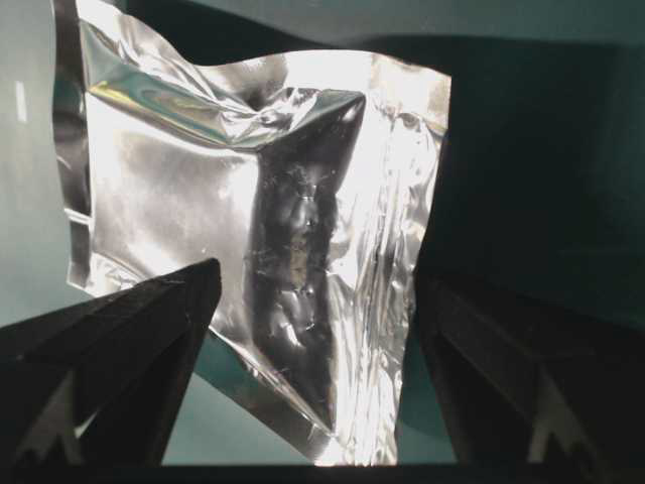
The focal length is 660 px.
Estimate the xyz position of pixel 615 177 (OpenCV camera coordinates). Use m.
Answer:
(0.055, -0.014, 0.122)

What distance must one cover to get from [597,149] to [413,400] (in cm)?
7.9

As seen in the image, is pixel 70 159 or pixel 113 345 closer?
pixel 113 345

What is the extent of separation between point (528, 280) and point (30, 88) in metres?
0.231

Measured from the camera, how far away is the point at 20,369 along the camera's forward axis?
0.285 feet

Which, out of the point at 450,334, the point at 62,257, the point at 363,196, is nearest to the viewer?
the point at 450,334

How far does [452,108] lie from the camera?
0.143 metres

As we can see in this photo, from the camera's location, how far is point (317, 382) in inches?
7.21

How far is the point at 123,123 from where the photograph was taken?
0.208 m

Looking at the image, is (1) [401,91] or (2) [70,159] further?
(2) [70,159]

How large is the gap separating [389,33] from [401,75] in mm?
17

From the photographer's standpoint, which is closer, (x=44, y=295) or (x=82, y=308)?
(x=82, y=308)

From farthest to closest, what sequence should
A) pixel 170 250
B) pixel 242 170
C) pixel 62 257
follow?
pixel 62 257 > pixel 170 250 > pixel 242 170

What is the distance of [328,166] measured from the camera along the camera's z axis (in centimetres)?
16.1

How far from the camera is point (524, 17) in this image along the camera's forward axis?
0.414 feet

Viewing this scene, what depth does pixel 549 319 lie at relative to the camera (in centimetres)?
10.2

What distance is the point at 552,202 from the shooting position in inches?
5.18

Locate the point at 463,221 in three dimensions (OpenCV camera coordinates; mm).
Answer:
(32, -7, 147)

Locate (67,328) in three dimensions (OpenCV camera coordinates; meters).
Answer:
(-0.040, 0.012, 0.103)

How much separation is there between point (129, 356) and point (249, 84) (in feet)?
0.318

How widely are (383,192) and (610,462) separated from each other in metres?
0.086

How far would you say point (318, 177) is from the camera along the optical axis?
0.537 ft
